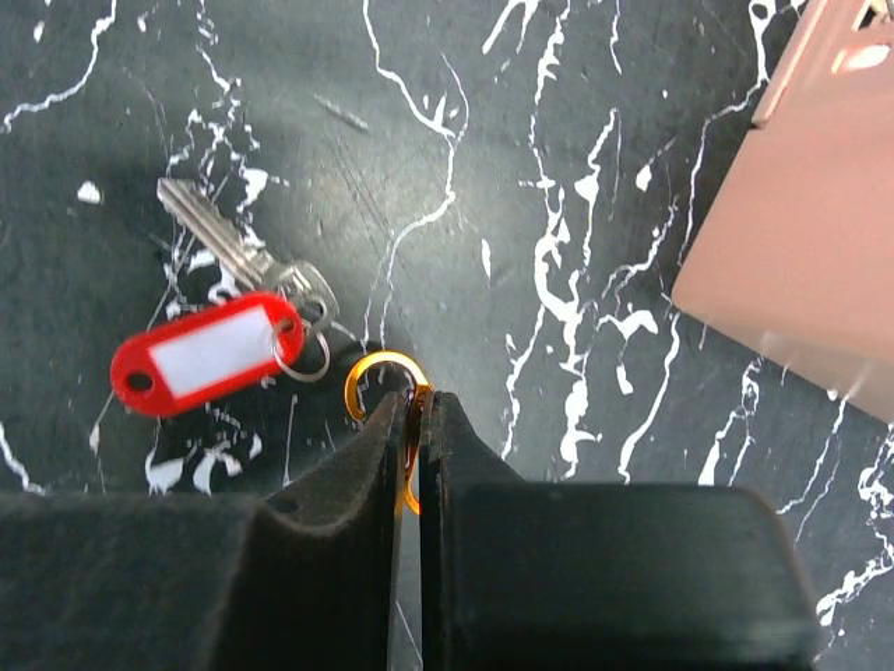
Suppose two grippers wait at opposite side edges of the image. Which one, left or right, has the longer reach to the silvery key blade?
right

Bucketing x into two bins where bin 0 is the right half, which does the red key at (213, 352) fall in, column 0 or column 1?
column 1

